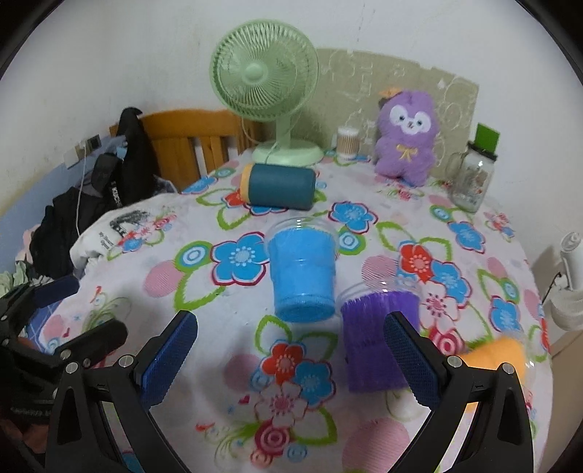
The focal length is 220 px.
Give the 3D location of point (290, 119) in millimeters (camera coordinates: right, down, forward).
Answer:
(3, -299, 458)

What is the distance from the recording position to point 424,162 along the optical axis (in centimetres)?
38.5

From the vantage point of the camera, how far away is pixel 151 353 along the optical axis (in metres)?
0.069

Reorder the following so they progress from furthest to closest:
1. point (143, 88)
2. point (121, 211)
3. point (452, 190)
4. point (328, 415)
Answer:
point (143, 88) > point (121, 211) > point (452, 190) > point (328, 415)

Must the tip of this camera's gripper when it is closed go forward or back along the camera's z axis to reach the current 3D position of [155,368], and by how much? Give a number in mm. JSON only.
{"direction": "back", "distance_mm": 65}

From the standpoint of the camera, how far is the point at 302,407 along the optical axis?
14.9cm

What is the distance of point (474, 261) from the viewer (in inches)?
10.16

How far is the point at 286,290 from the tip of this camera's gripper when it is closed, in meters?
0.052

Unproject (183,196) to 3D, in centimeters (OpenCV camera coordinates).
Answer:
(-20.5, -10.1, 38.9)

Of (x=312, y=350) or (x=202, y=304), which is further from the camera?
(x=202, y=304)

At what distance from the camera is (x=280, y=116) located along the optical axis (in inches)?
15.13

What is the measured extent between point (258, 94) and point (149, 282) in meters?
0.359

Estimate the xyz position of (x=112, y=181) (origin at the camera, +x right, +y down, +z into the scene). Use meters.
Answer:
(-0.694, -0.265, 0.642)

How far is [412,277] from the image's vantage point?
24.2 centimetres

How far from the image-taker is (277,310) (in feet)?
0.605

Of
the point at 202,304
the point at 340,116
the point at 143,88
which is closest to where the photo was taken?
the point at 202,304

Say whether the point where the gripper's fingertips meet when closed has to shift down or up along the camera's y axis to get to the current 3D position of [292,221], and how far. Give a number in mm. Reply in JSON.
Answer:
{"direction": "up", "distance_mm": 76}

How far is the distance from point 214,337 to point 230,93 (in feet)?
1.382

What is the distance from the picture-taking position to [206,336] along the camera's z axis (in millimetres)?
196

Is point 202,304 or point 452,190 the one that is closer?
point 202,304

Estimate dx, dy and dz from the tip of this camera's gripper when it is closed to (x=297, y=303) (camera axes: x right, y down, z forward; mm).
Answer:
(5, 6, 43)

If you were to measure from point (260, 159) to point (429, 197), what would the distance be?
0.381m

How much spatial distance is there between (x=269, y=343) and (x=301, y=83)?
40.3cm

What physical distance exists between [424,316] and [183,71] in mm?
920

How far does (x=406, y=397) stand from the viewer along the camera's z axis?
0.146 m

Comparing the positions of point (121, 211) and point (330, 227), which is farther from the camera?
point (121, 211)

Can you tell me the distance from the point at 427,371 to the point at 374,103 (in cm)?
56.3
